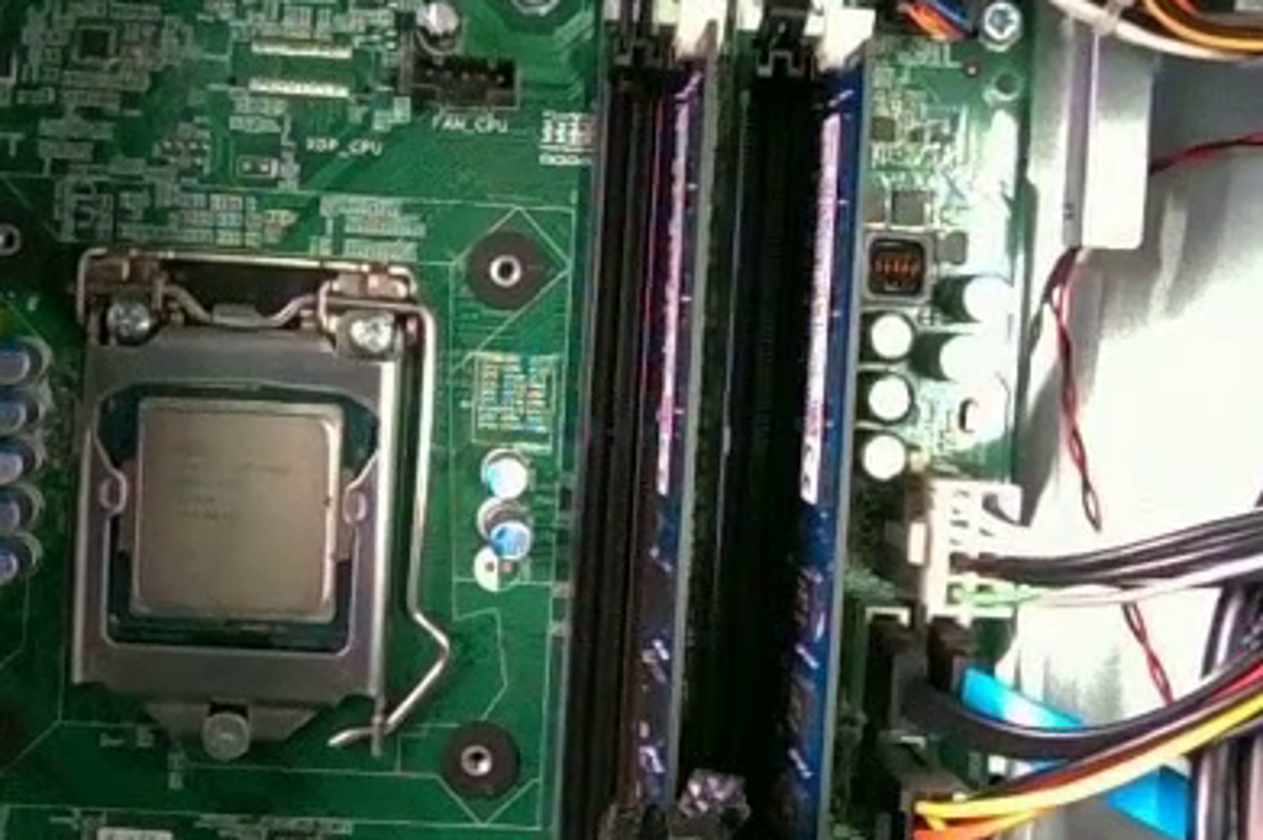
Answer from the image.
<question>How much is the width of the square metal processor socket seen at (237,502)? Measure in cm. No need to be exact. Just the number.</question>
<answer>3</answer>
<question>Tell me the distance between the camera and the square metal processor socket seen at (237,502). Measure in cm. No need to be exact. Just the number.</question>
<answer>19</answer>
